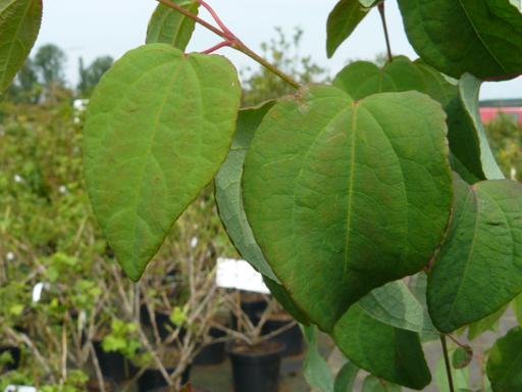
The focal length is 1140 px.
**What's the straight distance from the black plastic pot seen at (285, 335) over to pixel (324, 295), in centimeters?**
223.9cm.

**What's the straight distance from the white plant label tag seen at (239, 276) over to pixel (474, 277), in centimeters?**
118.1cm.

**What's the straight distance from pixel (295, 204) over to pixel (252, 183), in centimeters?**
5.5cm.

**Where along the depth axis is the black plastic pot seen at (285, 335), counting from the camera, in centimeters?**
352.3cm.

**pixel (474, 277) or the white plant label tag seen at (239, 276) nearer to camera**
Pixel (474, 277).

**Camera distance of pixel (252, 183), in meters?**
1.329m.

